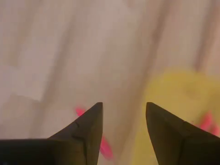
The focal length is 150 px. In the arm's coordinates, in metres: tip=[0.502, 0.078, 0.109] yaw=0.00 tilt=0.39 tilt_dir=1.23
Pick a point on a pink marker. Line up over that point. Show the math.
Pink marker: at (105, 147)
Going straight down, the gripper lands at: (108, 96)
Error right in the image: about -0.004 m
Error up in the image: about -0.078 m
Image right, in the arm's axes = (cos(yaw), sin(yaw)) = (cos(0.00), sin(0.00)) = (1.000, 0.000)
Image up, in the arm's axes = (-sin(yaw), cos(yaw)) = (0.000, 1.000)
Move = error right * image right + error up * image up = -0.004 * (1.000, 0.000) + (-0.078) * (0.000, 1.000) = (-0.004, -0.078) m
New position = tip + move = (0.502, 0.078) + (-0.004, -0.078) = (0.498, 0.000) m
Length of the move = sqrt((-0.004)^2 + (-0.078)^2) = 0.078 m
Lined up already (within 0.02 m)? 0.078 >= 0.02, so no
